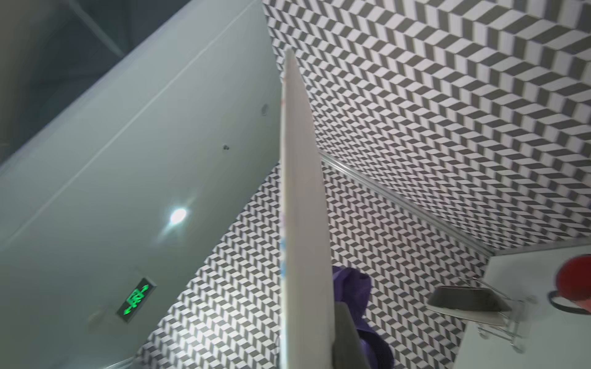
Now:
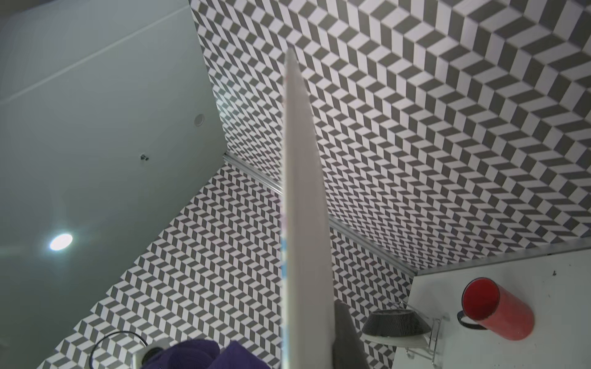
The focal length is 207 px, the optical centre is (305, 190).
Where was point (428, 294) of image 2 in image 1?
[509, 275]
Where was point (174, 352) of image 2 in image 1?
on the gripper
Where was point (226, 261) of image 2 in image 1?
hidden
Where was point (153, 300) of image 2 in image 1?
[238, 262]
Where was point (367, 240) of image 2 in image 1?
[432, 216]
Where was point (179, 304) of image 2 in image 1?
[257, 267]
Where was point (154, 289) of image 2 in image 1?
[238, 254]
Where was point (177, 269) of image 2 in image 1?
[254, 239]
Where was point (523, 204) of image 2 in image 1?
out of view
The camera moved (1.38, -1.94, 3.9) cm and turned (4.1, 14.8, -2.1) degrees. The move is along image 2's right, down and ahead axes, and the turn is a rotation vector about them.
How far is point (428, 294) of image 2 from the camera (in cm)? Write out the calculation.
In image 1: (509, 275)
Lens distortion: small, but non-square pixels can throw off triangulation
Depth by eye ≈ 67.2 cm
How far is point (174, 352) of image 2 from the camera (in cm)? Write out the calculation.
In image 1: it moves with the camera, so can't triangulate
Depth by eye ≈ 6.1 cm
